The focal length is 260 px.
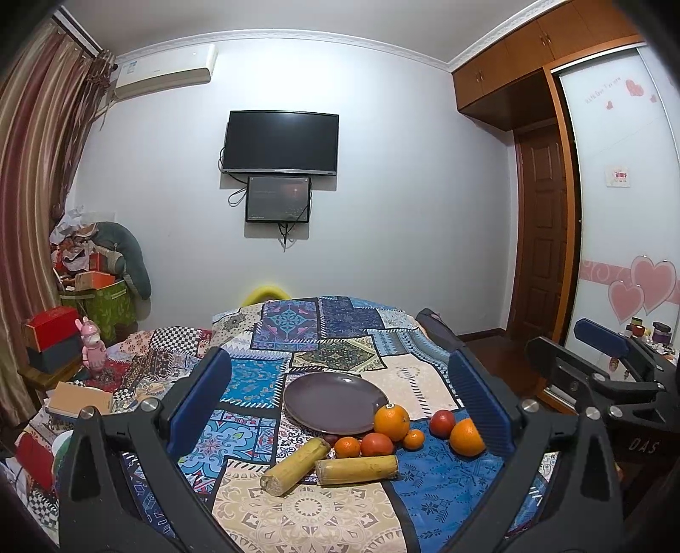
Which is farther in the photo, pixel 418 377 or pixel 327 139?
pixel 327 139

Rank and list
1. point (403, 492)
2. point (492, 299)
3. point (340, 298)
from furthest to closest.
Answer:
point (492, 299), point (340, 298), point (403, 492)

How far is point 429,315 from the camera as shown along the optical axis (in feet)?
6.13

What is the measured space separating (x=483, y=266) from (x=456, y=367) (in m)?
2.29

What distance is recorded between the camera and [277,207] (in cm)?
151.8

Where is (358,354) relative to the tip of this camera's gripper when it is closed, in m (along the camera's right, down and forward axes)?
(0.047, 0.191, 0.588)

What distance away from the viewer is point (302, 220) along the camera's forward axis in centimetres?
157.0

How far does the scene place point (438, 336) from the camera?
1.72 m

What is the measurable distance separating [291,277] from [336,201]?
58.4 centimetres

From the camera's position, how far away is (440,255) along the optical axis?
75.98 inches

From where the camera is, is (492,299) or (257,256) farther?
(492,299)

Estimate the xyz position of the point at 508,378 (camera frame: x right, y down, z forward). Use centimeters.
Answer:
(118.7, 73.8, 147.9)

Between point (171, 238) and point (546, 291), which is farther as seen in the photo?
point (546, 291)

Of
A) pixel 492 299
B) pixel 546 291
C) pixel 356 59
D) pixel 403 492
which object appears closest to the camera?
pixel 403 492

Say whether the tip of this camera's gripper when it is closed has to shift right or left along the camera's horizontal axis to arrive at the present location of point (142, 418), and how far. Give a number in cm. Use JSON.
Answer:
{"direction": "left", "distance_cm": 6.2}

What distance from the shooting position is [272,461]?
0.28 metres

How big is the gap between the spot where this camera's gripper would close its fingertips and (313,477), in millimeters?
264

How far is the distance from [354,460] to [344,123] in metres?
1.84

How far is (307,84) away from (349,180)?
0.80 metres

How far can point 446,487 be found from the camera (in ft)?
0.78

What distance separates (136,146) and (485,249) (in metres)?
2.92

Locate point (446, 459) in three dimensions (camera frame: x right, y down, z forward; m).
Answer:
(0.159, 0.279, 0.299)

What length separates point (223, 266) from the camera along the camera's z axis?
5.152ft

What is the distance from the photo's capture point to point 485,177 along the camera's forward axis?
1.93 m

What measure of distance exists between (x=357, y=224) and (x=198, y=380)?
1.70 metres

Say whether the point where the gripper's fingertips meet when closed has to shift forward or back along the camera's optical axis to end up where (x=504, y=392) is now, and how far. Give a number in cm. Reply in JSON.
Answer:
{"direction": "back", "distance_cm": 5.7}

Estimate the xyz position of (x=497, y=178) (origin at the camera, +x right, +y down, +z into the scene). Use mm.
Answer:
(1427, -883, 1965)
